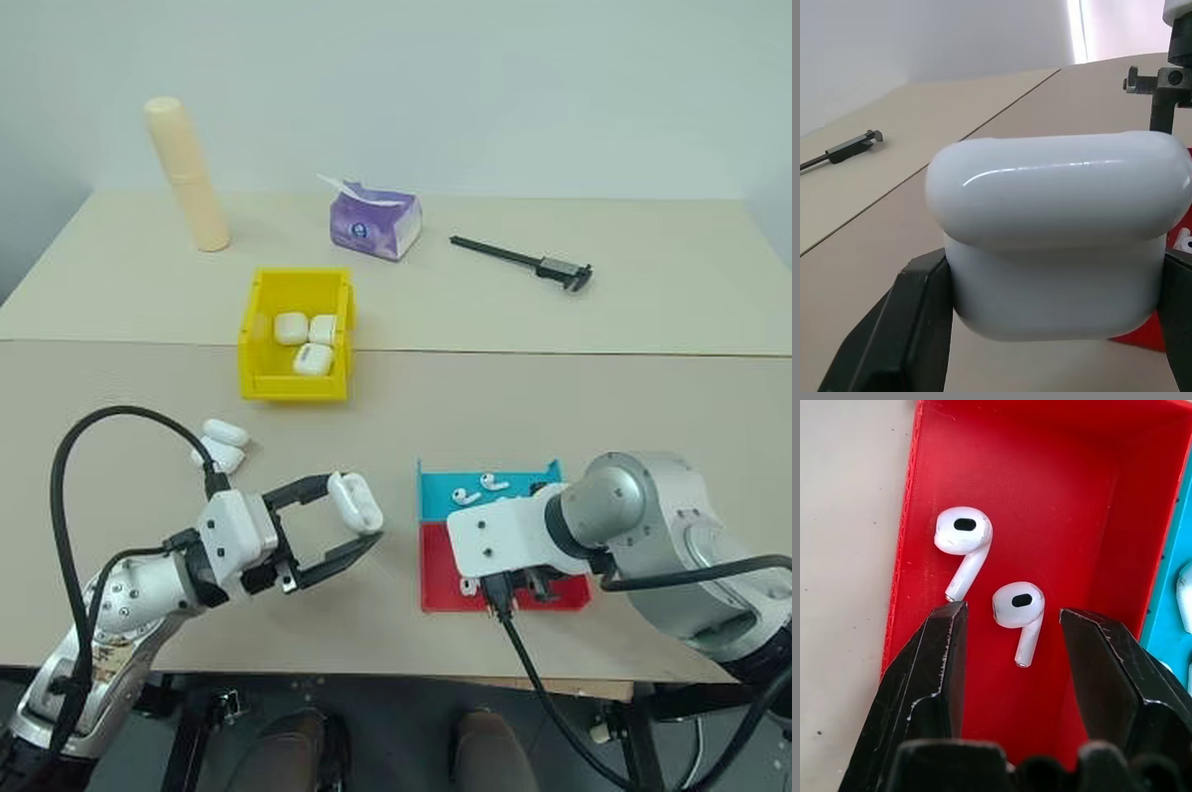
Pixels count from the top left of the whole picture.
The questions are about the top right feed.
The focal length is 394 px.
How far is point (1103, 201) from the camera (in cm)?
7.2
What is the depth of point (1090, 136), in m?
0.076
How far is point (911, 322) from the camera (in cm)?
6.7
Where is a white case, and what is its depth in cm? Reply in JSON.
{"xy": [1060, 233], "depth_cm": 7.5}
